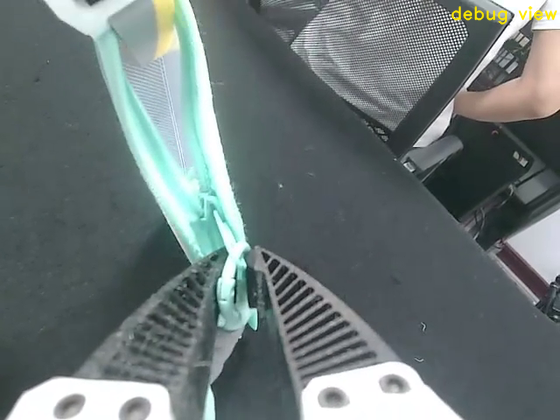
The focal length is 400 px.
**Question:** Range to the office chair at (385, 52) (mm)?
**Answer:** 611 millimeters

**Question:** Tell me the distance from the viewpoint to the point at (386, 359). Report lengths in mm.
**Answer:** 85 millimeters

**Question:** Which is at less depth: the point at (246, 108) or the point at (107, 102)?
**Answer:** The point at (107, 102)

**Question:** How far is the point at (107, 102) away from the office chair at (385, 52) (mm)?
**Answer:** 423 millimeters

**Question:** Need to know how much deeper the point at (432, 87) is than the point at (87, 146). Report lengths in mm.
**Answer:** 230 millimeters

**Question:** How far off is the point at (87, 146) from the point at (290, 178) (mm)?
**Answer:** 195 millimeters

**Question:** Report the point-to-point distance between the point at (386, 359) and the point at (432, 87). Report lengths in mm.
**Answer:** 567 millimeters

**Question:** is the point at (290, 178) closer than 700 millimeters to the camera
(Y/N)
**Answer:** Y

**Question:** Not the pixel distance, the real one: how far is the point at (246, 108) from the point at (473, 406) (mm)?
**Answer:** 367 millimeters

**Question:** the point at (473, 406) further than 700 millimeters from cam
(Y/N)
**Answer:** N

